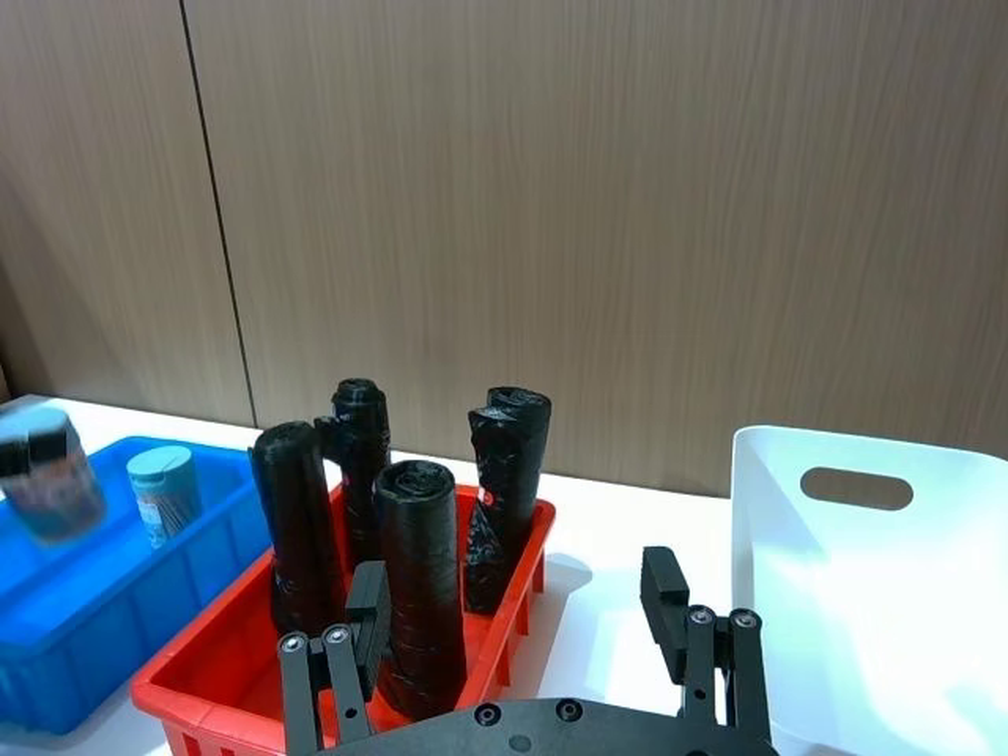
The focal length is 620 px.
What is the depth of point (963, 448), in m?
0.53
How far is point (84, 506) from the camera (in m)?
0.40
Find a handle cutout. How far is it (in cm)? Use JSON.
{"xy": [827, 484], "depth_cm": 57.4}
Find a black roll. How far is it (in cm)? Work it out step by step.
Position in the image: (306, 591)
Edges: (271, 533), (330, 525)
Span in pixels = sqrt((330 - 271)^2 + (533 - 525)^2) = 60 px
Real span: about 3.6 cm
Depth = focal length * real span / span in pixels = 620 * 3.6 / 60 = 37.2 cm
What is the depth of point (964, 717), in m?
0.38
